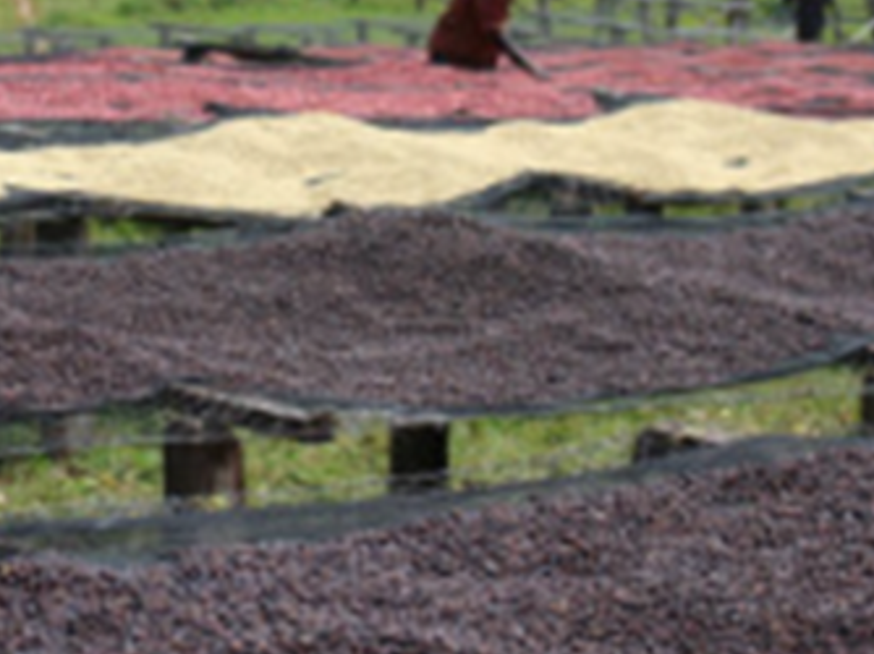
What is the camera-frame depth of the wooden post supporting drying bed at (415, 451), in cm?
641.8
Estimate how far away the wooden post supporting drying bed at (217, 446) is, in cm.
591.4
